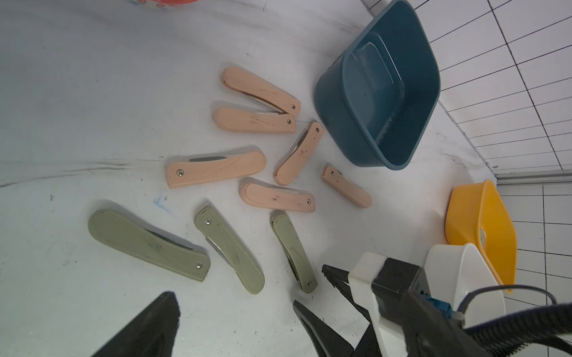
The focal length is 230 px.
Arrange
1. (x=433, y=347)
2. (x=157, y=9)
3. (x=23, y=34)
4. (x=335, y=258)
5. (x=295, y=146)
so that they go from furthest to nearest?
(x=335, y=258), (x=295, y=146), (x=157, y=9), (x=23, y=34), (x=433, y=347)

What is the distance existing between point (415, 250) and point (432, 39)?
38.5 cm

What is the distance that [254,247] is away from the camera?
251 mm

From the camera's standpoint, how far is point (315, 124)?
30.1 cm

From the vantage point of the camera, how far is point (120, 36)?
0.191 metres

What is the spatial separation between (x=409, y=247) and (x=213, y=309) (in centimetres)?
35.2

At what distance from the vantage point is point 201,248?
0.722 feet

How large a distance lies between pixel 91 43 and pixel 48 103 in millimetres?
54

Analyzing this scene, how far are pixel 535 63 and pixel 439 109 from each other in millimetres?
162

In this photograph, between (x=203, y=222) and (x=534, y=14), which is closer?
(x=203, y=222)

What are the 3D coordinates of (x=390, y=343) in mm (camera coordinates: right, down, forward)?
(76, 113, 172)

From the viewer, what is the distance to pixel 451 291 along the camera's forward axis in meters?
0.378

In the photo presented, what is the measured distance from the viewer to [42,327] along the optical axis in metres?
0.157

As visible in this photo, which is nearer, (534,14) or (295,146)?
(295,146)

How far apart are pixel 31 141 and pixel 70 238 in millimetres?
69

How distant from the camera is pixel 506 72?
18.13 inches

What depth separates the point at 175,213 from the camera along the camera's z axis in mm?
208

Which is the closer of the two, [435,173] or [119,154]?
[119,154]

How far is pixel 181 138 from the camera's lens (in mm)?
215

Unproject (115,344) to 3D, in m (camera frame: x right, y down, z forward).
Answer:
(-0.049, 0.044, 0.067)

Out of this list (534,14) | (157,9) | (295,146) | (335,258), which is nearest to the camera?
(157,9)

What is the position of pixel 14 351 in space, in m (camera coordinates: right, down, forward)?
(-0.175, 0.104, 0.150)

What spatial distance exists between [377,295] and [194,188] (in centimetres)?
17.3
